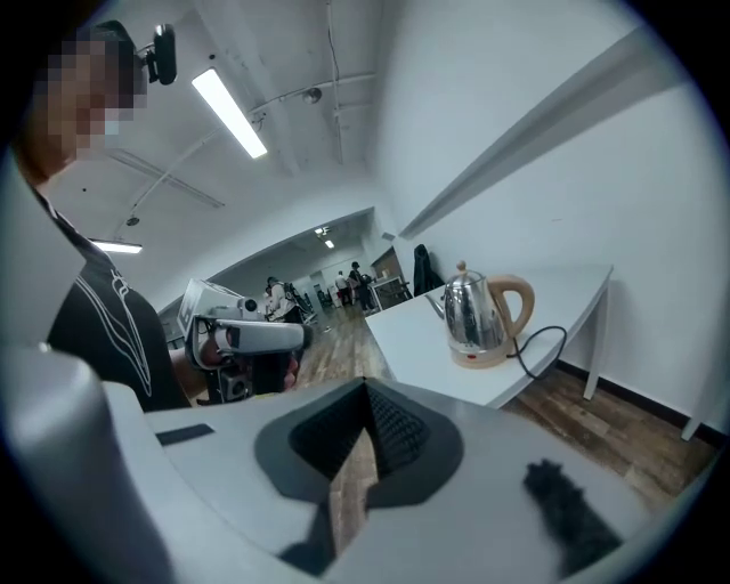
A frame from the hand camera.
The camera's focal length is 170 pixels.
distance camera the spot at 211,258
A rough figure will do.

9 ft

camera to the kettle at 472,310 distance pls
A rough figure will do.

1 ft

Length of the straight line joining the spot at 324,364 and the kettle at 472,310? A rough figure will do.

9 ft

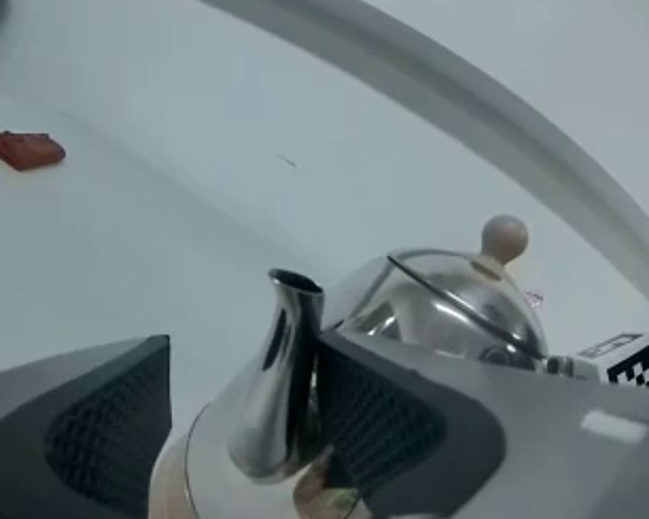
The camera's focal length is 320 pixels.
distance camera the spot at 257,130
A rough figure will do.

3 ft

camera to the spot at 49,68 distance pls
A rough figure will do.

3 ft

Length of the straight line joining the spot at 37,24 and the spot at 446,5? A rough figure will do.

5 ft

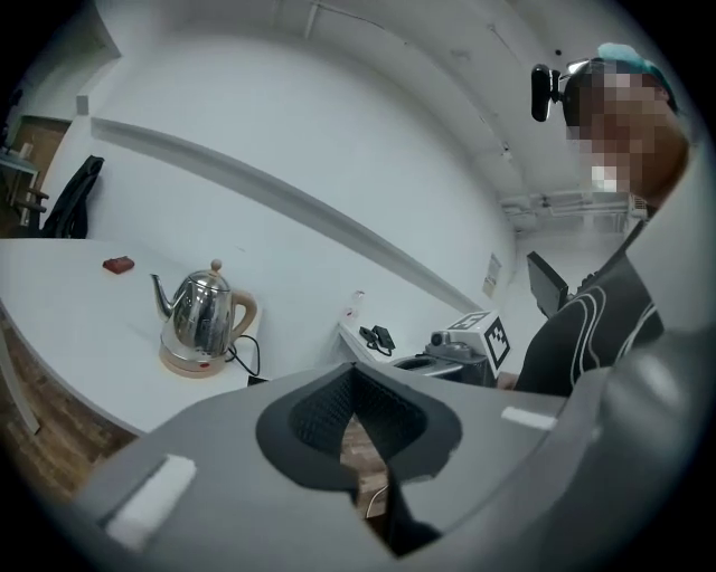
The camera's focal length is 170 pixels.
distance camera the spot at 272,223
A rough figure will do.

3 ft

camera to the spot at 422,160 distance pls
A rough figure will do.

4 ft

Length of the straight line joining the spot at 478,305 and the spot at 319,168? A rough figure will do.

8 ft

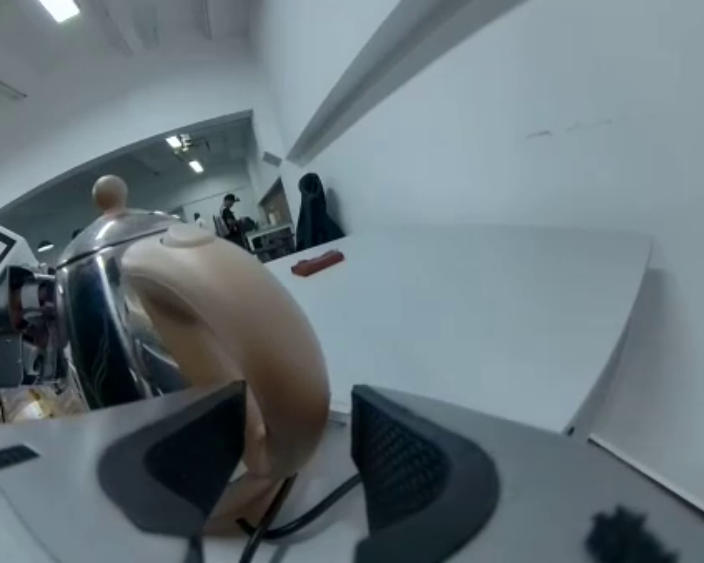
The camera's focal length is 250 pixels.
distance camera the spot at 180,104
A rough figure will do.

6 ft

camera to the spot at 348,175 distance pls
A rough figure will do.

5 ft

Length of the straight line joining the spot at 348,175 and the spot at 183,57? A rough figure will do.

8 ft

